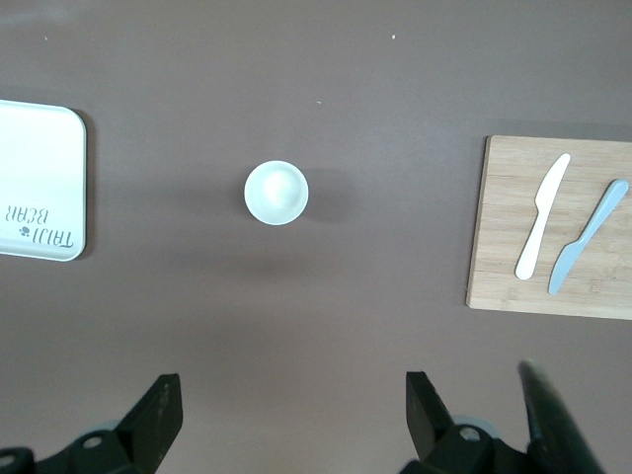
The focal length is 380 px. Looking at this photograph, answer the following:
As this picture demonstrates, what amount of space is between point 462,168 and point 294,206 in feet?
0.77

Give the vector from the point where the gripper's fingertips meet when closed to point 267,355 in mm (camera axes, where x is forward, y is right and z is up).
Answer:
(416, -67, -119)

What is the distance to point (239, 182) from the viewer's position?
53.8cm

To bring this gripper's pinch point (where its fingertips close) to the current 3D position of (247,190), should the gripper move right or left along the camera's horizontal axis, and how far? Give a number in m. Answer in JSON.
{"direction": "left", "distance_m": 0.080}

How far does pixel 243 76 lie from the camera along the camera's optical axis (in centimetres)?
51.3

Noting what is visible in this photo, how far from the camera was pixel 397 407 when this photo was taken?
58.3 centimetres

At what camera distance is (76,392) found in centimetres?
60.8

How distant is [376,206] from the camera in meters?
0.53

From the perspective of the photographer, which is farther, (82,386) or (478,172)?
(82,386)

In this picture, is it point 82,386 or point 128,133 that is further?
point 82,386

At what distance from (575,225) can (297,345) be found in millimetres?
420

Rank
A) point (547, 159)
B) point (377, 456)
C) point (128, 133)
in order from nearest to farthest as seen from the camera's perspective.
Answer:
point (547, 159)
point (128, 133)
point (377, 456)

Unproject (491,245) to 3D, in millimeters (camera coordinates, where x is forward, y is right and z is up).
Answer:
(519, 236, -9)

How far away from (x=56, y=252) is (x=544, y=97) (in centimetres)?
72.1

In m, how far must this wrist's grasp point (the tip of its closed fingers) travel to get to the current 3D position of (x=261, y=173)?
0.39

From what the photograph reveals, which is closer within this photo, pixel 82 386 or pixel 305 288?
pixel 305 288

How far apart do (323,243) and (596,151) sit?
1.238 ft

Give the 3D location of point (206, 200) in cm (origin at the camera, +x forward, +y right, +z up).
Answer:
(54.5, -15.9, 5.4)

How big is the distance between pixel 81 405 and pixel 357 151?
59.2cm

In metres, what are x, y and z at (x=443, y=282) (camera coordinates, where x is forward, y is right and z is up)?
(0.546, 0.180, -0.063)

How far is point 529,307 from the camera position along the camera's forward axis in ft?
1.74

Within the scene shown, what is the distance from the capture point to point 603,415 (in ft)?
1.86

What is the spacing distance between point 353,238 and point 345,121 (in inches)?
6.31

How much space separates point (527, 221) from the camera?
1.676 feet

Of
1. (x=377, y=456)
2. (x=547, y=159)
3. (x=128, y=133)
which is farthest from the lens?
(x=377, y=456)

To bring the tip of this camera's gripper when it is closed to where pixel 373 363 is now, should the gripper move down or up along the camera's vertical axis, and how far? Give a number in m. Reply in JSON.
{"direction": "down", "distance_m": 0.128}

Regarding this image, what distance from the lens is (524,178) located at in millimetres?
501
